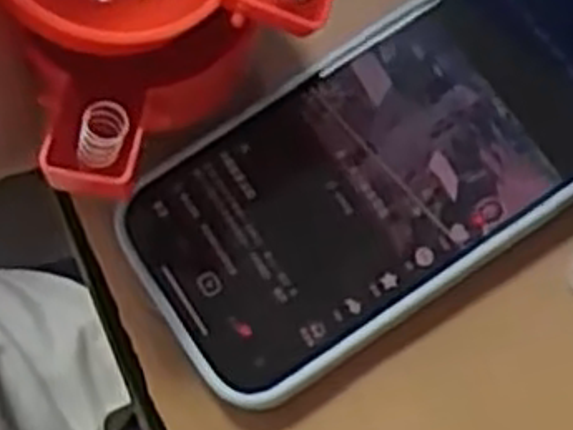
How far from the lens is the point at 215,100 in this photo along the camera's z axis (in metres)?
0.291

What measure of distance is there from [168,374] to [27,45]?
0.325 feet

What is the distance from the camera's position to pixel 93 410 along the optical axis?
19.20 inches

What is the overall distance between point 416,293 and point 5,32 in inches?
4.81

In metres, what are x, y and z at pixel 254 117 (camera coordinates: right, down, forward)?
(-0.009, -0.028, 0.312)

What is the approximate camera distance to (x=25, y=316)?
1.728 feet

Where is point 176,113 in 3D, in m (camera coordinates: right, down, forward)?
(-0.028, -0.026, 0.283)

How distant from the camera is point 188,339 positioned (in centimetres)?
30.1

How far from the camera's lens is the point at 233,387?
0.952ft

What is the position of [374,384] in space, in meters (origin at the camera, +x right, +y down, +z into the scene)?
(0.024, 0.046, 0.297)

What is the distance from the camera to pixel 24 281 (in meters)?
0.554

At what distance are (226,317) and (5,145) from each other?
76mm

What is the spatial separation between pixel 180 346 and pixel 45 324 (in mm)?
230

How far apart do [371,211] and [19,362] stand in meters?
0.241

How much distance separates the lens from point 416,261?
0.296 metres

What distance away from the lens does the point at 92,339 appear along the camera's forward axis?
1.648 ft

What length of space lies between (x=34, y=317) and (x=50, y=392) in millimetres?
47

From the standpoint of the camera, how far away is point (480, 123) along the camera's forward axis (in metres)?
0.300
